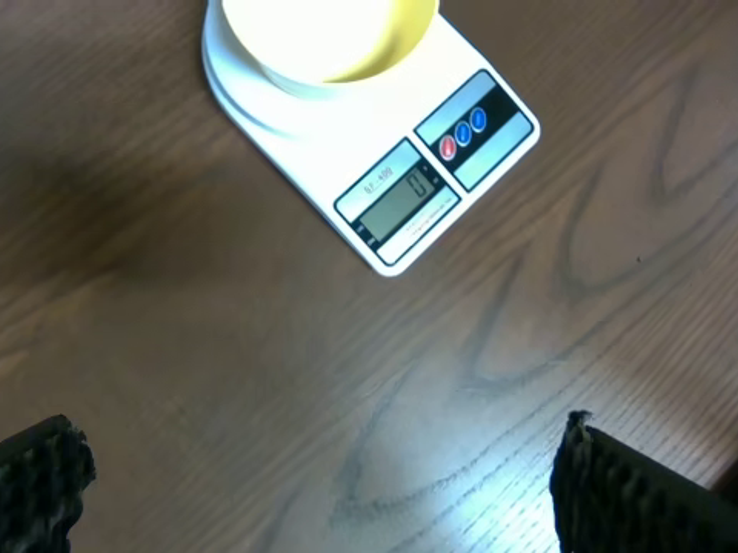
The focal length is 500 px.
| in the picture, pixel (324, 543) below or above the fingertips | Below |
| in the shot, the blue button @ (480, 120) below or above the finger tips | Above |
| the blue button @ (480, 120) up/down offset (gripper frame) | Up by 20 millimeters |
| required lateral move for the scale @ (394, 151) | Right |
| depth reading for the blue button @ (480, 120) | 331 millimeters |
